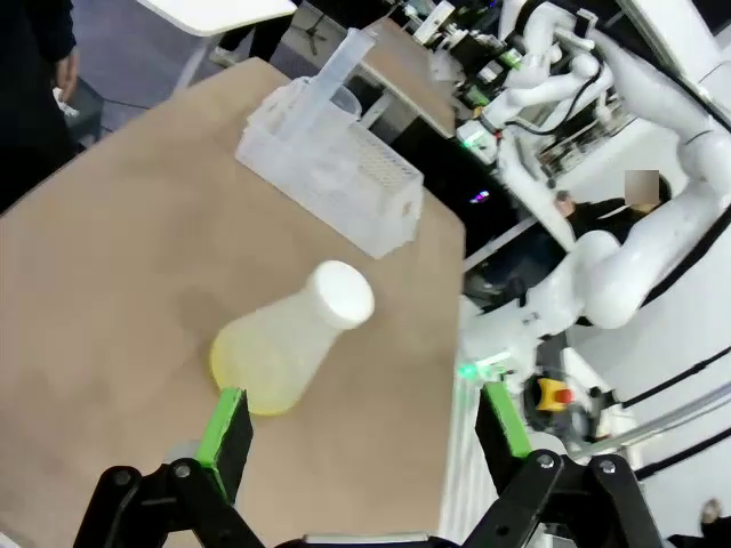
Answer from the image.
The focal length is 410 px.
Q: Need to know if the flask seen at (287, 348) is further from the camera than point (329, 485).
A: No.
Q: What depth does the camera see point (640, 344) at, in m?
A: 2.360
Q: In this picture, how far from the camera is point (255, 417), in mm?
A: 382
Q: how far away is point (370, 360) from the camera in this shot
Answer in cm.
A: 51.9
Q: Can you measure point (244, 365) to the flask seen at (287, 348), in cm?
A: 5.5
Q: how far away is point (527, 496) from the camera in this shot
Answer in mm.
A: 80
